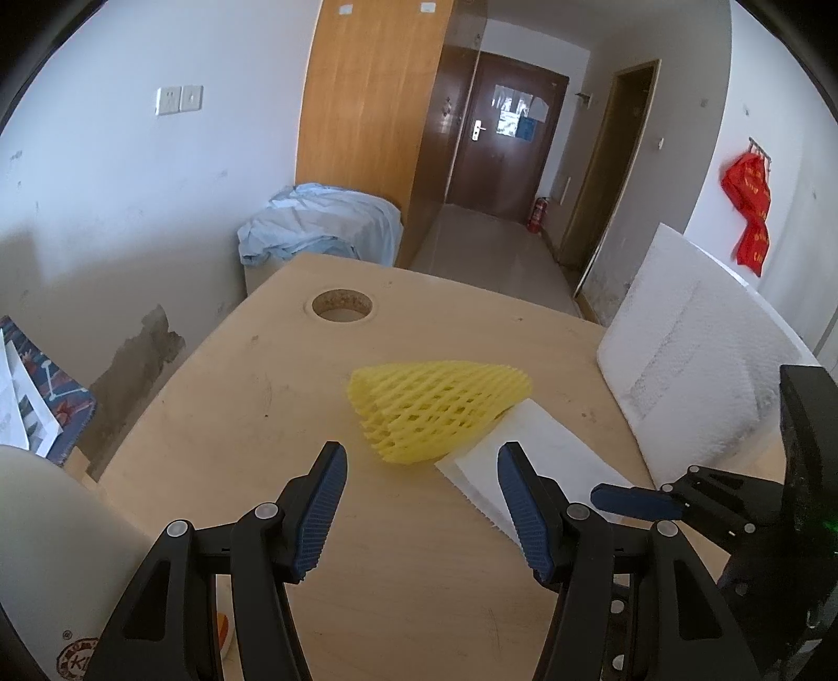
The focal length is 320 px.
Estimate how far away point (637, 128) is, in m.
1.55
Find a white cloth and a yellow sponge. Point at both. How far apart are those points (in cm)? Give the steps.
White cloth: at (694, 348), depth ≈ 17.3 cm
Yellow sponge: at (420, 410), depth ≈ 16.6 cm
Gap across the image ≈ 20.4 cm
Depth gap = 17.3 - 16.6 = 0.7 cm
Total distance = √(gap across the image² + depth gap²) = √(20.4² + 0.7²) = 20.4 cm
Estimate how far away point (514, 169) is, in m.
3.08
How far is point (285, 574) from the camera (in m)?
0.06
